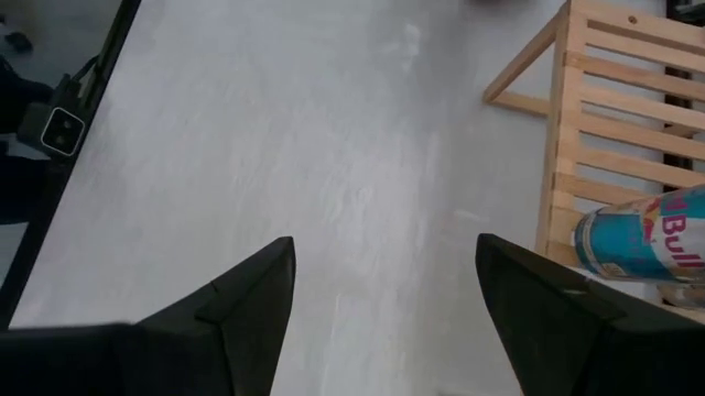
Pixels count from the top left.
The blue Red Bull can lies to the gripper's right.
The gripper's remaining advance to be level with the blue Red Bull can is 8.5 cm.
